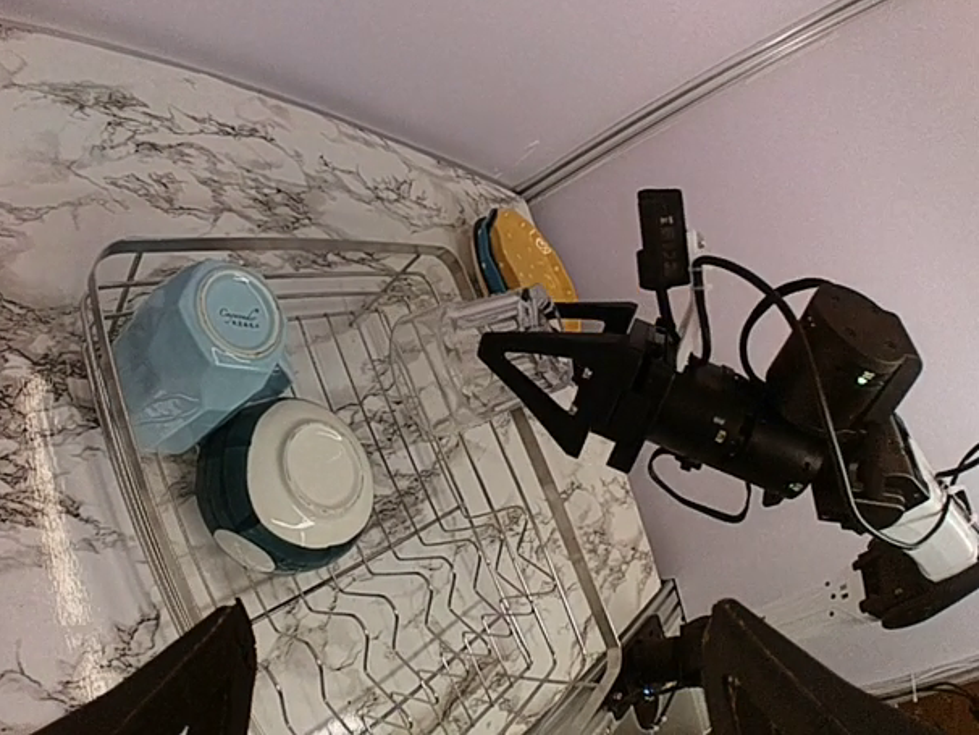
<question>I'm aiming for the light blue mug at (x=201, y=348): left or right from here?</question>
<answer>Left, as far as I can tell.</answer>
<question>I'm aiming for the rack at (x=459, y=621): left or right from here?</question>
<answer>Left, as far as I can tell.</answer>
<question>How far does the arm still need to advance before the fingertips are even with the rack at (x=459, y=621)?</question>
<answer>Looks like 24.6 cm.</answer>
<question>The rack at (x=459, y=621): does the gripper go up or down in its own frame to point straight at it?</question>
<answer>Move the gripper down.</answer>
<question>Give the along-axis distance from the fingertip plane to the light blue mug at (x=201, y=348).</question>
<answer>14.0 cm forward.</answer>
